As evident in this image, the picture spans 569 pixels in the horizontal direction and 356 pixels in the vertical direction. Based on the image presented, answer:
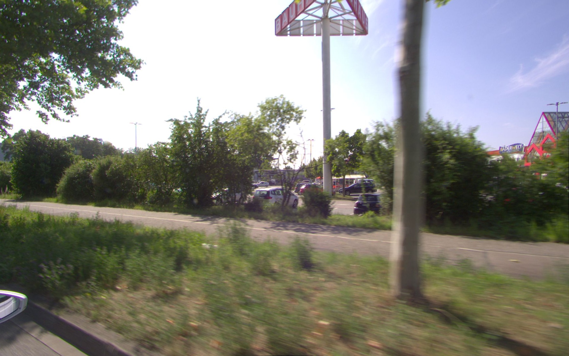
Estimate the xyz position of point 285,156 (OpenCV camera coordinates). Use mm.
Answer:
(51, -1276, 14435)

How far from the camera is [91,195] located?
72.2 ft

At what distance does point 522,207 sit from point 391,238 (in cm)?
440

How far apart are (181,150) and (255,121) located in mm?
5708

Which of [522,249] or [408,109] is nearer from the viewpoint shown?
[408,109]

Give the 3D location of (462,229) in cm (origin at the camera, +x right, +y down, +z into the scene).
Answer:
(499, 124, 816)

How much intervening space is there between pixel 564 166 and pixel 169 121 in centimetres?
1503

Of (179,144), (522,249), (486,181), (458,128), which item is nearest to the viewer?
(522,249)

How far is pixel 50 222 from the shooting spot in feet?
29.8

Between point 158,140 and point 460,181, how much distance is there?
48.1ft

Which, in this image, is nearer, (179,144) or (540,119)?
(179,144)

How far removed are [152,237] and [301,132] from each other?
7886mm

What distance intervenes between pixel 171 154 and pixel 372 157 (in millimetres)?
10324

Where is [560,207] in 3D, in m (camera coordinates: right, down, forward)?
(7.65, 0.65, 8.07)

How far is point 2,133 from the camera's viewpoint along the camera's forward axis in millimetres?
22604

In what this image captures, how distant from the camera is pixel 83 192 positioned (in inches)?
882

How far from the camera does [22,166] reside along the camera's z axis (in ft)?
89.2

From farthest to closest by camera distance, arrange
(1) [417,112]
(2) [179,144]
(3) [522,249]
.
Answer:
(2) [179,144] → (3) [522,249] → (1) [417,112]

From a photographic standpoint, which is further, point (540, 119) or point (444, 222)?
point (540, 119)

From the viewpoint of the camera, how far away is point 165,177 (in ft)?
66.2

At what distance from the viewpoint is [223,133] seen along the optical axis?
1361cm

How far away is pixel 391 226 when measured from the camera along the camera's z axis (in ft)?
29.5

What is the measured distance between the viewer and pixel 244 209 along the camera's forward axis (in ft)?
44.7
